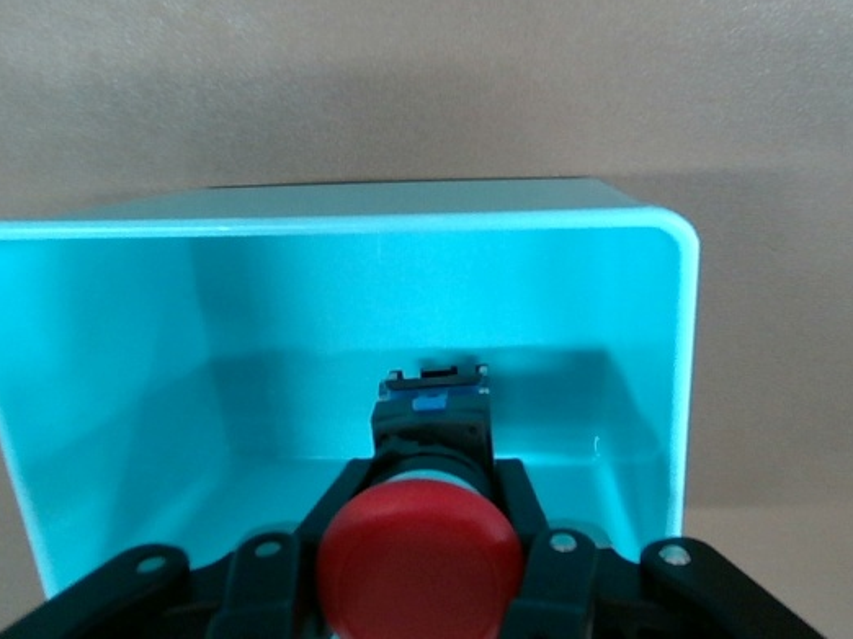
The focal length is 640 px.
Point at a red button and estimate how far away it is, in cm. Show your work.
Position in the image: (422, 558)
Edge pixels: (317, 558), (522, 558)
Size in pixels = 522 - 317 = 205 px
Actual size ≈ 3.8 cm
Distance = focal length × actual size / size in pixels = 640 × 3.8 / 205 = 11.9 cm
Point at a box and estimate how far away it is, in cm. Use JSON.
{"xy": [185, 352], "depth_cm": 19.5}
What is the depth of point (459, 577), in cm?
11.4
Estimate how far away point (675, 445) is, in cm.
13.2
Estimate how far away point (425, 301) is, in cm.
19.6
